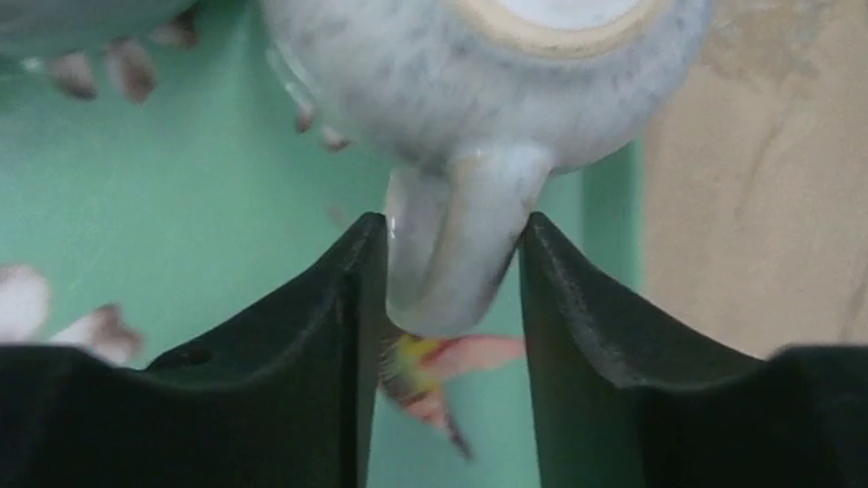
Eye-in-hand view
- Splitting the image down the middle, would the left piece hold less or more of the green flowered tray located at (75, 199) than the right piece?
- more
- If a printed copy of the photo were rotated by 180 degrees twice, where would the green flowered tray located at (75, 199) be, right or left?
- left
